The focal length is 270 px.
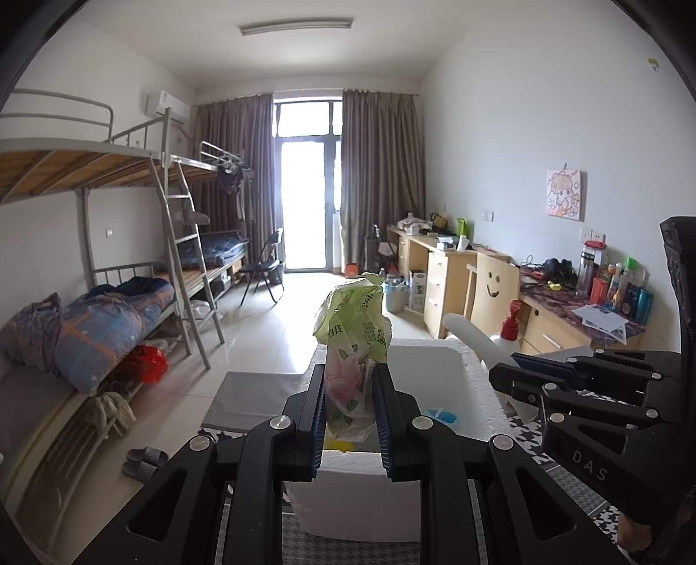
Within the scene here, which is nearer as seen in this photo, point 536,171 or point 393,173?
point 536,171

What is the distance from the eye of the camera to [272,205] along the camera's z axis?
11.048ft

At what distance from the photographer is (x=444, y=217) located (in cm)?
284.8

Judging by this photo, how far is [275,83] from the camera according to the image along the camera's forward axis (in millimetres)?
2732

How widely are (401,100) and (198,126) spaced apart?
297.6 cm

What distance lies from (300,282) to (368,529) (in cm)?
339.1

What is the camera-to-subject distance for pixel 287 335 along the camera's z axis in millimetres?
2180

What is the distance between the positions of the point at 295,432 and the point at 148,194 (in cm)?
340.6

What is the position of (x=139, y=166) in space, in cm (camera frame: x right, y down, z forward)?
(-144.4, -93.5, 122.5)

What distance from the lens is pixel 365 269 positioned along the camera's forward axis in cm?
339.0

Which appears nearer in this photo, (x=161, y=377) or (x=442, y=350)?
(x=442, y=350)

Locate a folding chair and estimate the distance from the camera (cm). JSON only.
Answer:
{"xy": [266, 265], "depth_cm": 287.1}

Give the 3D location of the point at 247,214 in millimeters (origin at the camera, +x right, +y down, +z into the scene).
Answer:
(-1361, -1171, 3245)

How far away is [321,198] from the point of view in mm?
3593

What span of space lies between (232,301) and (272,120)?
2.531 meters

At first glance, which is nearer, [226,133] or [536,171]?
[536,171]

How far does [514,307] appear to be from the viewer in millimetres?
305

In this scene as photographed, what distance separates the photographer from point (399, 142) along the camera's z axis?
127.37 inches
